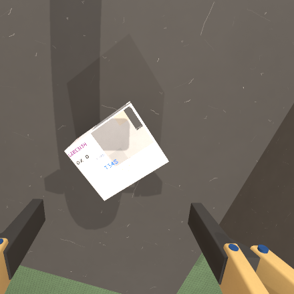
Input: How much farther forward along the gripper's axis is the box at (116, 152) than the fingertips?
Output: Roughly 13.2 cm.
